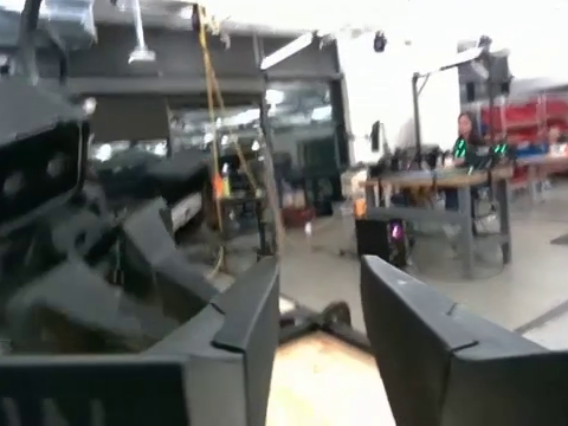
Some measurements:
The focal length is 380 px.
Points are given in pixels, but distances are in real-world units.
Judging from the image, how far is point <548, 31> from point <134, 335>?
6.28 meters.
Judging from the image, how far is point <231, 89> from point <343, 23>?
1.65 meters.
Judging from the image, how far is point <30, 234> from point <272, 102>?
5.16 meters.
